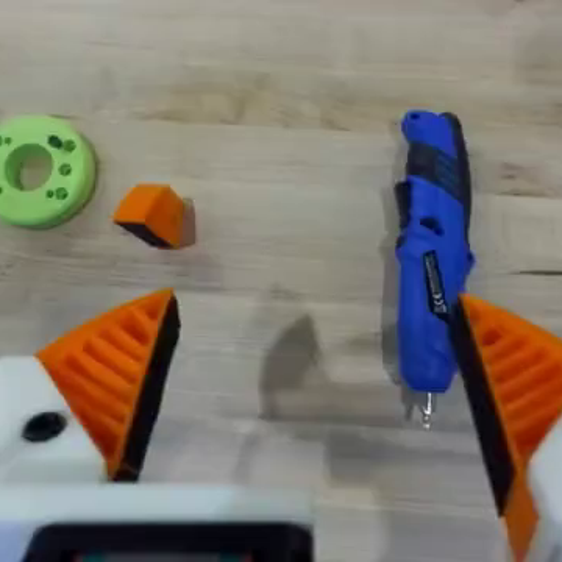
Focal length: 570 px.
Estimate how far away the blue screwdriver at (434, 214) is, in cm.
40.5
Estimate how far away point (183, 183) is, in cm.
45.0
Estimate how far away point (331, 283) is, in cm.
43.4
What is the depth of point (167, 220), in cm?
40.9
